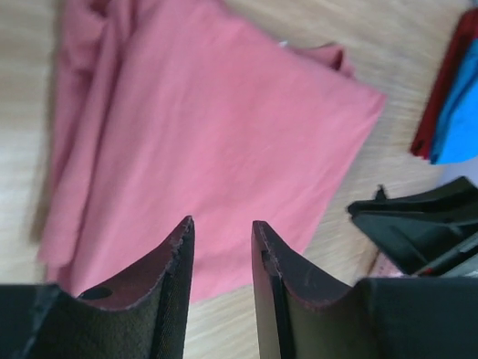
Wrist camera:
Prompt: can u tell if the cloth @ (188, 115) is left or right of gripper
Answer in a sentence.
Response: To reach the cloth @ (188, 115), the hand has to go left.

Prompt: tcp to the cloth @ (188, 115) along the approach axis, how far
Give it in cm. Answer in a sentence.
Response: The along-axis distance from the fingertips to the cloth @ (188, 115) works out to 8.6 centimetres.

